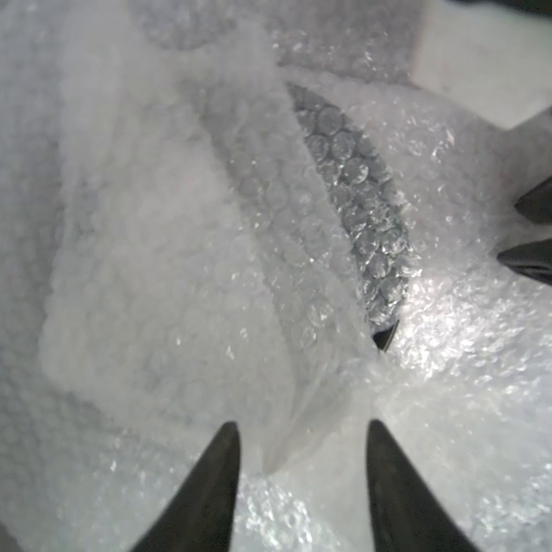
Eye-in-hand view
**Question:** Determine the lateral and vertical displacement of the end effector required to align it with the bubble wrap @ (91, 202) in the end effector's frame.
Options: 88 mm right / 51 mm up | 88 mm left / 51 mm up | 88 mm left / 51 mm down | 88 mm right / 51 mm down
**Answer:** 88 mm left / 51 mm up

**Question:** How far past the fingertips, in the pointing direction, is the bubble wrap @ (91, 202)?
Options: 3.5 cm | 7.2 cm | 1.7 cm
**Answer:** 7.2 cm

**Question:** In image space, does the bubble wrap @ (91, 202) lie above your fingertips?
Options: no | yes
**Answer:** yes

